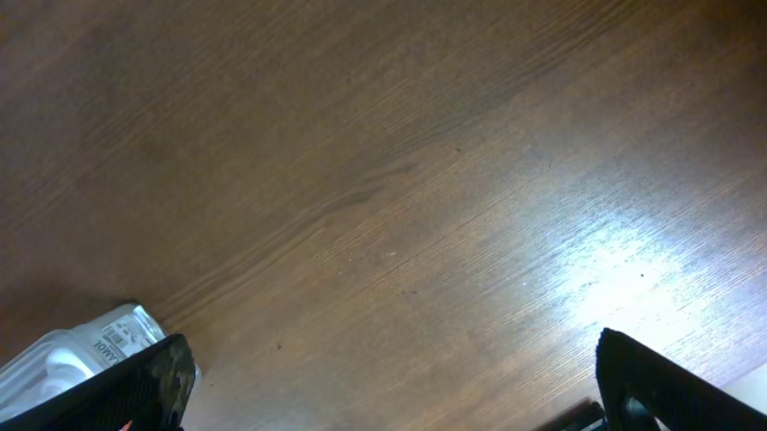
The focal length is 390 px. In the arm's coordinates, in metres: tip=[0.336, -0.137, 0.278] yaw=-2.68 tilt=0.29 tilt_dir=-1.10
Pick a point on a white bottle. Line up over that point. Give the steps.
White bottle: pixel (73, 353)
Going straight down, the gripper lands at: (382, 208)
Error right in the image ≈ -0.242 m
Error up in the image ≈ -0.104 m
Image right, in the arm's axes = (cos(yaw), sin(yaw)) = (cos(-2.68), sin(-2.68)) = (-0.895, -0.445)
Image up, in the arm's axes = (-sin(yaw), cos(yaw)) = (0.445, -0.895)
Move = error right × image right + error up × image up = -0.242 × (-0.895, -0.445) + (-0.104) × (0.445, -0.895) = (0.170, 0.201) m
New position = tip + move = (0.336, -0.137) + (0.170, 0.201) = (0.506, 0.064) m
Distance to move = √(0.170² + 0.201²) = 0.263 m
Lined up to begin with (within 0.02 m)? 0.263 ≥ 0.02, so no
